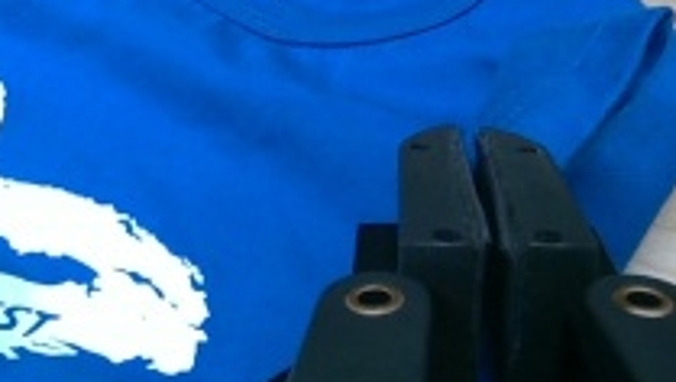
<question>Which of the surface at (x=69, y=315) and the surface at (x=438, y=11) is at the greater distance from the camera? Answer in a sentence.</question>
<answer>It's the surface at (x=438, y=11).</answer>
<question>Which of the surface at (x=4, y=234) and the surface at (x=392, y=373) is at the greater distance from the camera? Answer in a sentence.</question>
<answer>It's the surface at (x=4, y=234).</answer>
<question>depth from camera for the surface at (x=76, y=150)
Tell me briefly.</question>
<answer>7.2 in.</answer>
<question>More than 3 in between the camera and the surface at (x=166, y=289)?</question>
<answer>yes</answer>
